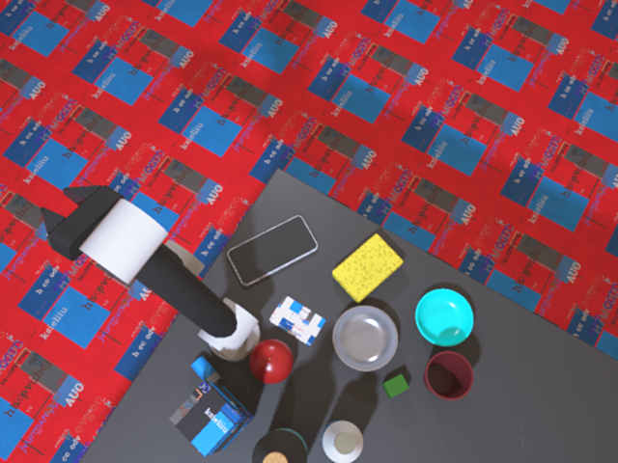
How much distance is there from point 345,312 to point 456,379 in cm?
21.8

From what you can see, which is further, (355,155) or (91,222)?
(355,155)

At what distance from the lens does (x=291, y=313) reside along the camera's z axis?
106.2 centimetres

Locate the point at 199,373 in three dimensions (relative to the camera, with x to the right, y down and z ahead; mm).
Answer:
(-185, 241, 1011)

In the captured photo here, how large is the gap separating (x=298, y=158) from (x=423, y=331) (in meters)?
1.136

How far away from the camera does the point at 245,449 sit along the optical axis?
3.264 feet

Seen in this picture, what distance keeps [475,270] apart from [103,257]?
1513 mm

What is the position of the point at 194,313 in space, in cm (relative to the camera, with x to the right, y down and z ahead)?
(-15.8, 11.3, 82.5)

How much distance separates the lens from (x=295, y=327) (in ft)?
3.460

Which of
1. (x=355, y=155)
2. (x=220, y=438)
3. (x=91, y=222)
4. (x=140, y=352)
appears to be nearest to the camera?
(x=220, y=438)

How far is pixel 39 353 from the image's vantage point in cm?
186.8

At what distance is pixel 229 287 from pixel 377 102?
4.118ft

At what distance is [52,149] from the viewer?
2.076m

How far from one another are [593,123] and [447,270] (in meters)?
1.344

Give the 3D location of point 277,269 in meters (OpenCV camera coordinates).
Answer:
(-0.057, 0.069, 1.080)

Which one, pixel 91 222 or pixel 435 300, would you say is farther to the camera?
pixel 435 300

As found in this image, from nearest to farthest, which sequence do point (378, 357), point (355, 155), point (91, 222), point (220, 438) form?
point (220, 438)
point (91, 222)
point (378, 357)
point (355, 155)

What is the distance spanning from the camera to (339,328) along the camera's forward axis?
103.9cm

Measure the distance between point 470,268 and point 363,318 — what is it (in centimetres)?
99.6

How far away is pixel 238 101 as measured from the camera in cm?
213.1

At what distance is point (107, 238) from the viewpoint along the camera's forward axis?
65.4 centimetres

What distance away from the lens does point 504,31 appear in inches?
87.38

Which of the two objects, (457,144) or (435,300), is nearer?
(435,300)
